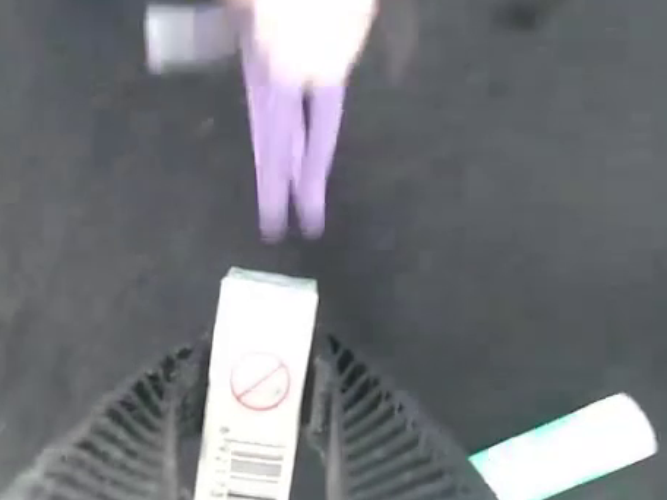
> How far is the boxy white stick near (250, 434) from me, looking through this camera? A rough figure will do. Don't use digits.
One hundred twenty-seven millimetres
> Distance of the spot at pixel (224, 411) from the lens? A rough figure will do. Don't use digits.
One hundred twenty-seven millimetres
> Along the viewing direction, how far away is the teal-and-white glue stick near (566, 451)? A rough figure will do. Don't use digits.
Two hundred five millimetres
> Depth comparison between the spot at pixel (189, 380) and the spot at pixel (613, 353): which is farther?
The spot at pixel (613, 353)
